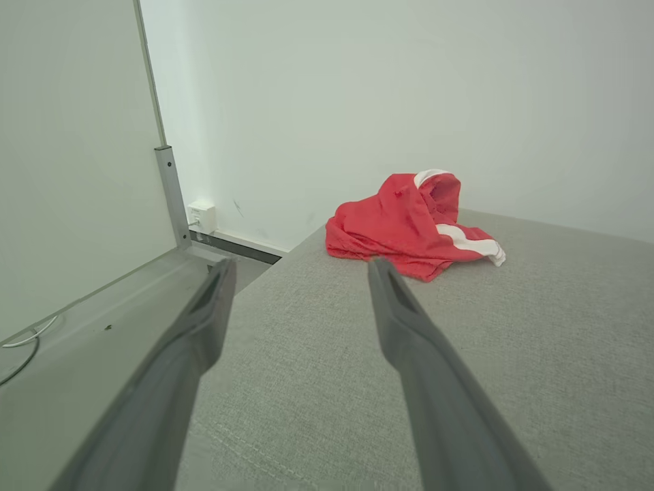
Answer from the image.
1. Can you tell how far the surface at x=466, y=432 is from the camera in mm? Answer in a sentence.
That's 61 millimetres.
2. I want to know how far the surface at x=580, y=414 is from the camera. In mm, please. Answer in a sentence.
The camera is 231 millimetres from the surface at x=580, y=414.
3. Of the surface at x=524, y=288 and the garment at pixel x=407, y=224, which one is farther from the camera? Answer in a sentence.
The garment at pixel x=407, y=224 sits farther back.
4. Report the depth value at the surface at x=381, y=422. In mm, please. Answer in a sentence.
Its depth is about 234 millimetres.
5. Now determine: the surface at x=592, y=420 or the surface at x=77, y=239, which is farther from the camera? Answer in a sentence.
It would be the surface at x=77, y=239.
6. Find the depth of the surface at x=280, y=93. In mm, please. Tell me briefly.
804 millimetres.
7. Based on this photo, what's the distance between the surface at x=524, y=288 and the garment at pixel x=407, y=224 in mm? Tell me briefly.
About 136 millimetres.
